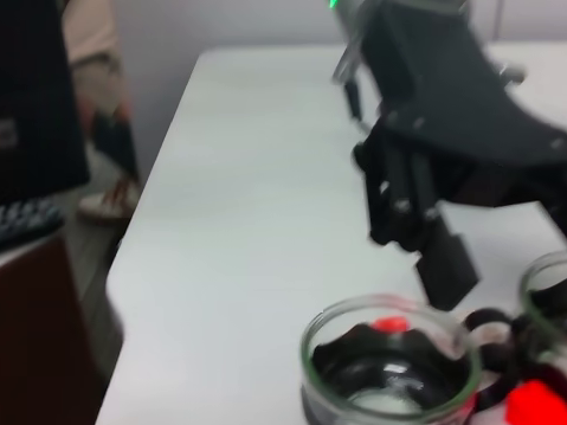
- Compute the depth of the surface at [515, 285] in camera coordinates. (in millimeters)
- 409 millimeters
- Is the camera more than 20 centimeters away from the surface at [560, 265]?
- yes
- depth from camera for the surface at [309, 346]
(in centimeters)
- 32.1 centimeters
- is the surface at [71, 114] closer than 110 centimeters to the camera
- yes
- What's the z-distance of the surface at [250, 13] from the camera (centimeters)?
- 74.2 centimeters
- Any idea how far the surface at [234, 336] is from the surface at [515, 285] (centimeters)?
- 16.0 centimeters
